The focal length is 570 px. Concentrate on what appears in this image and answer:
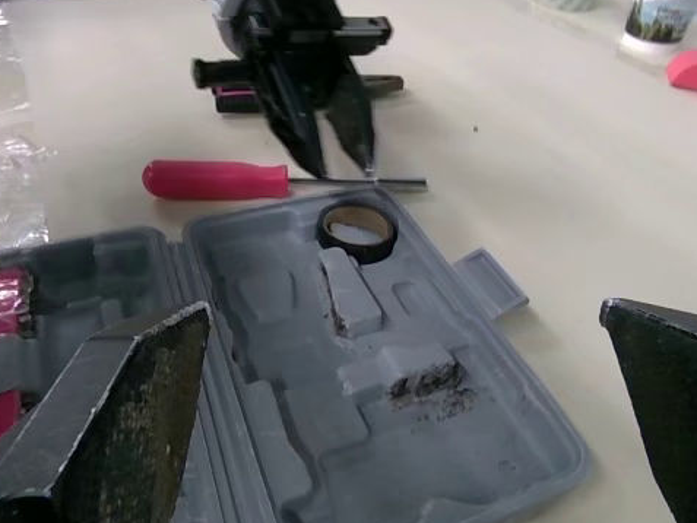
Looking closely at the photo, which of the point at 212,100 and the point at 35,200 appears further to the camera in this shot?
the point at 212,100

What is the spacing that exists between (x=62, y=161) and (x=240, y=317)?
0.21 meters

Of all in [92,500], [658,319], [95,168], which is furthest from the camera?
[95,168]

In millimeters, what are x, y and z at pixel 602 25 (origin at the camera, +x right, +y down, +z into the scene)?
(299, -277, 681)

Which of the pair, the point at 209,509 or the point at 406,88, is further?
the point at 406,88

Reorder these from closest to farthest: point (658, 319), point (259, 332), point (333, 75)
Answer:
point (658, 319) < point (259, 332) < point (333, 75)

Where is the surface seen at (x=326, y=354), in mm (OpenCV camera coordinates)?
(-10, 43, 263)

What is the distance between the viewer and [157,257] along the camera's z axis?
28.5 cm

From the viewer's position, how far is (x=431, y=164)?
405mm

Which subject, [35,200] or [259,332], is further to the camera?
[35,200]

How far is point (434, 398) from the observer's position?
0.804 ft

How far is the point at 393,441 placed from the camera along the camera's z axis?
0.23 m

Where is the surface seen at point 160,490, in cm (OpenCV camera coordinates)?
(-2.5, 3.1, 7.5)

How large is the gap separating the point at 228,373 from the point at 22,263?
0.12 meters

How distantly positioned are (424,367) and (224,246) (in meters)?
0.13

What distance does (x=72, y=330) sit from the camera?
26.5 cm

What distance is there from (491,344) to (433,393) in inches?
1.38

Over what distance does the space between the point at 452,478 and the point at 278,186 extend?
0.658ft

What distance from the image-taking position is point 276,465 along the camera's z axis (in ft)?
0.68

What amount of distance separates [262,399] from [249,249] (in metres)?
0.11

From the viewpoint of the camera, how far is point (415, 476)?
0.712 feet

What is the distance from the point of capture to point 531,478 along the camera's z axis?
217mm

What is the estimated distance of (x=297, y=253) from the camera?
12.45 inches
